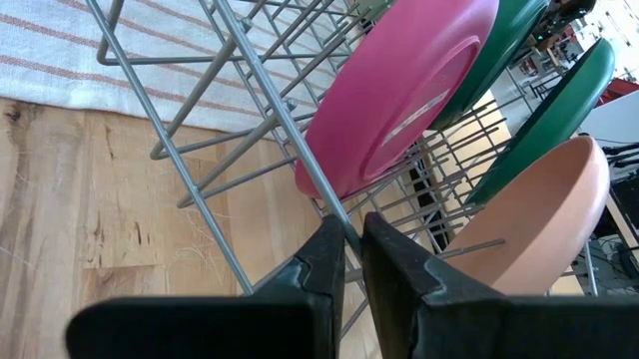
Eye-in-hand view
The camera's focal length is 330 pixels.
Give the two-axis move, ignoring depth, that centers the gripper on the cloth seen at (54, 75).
left 7.3 in and up 1.7 in

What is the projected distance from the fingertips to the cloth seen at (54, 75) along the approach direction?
5.0 in

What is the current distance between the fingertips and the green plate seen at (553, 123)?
12.9 in

